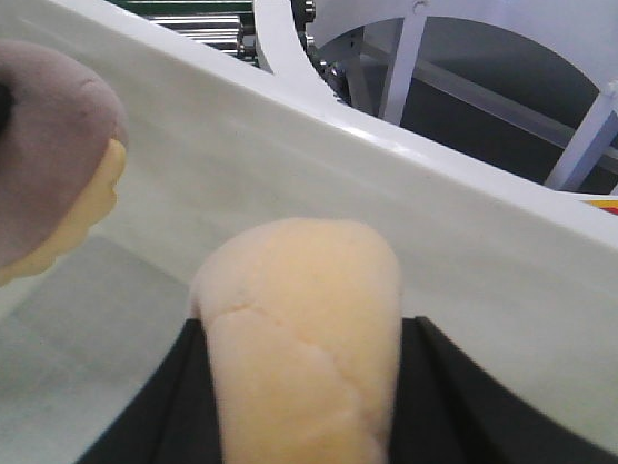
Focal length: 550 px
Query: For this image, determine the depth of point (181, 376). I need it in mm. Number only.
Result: 92
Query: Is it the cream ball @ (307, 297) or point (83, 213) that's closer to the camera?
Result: cream ball @ (307, 297)
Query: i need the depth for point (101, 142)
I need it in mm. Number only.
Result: 203
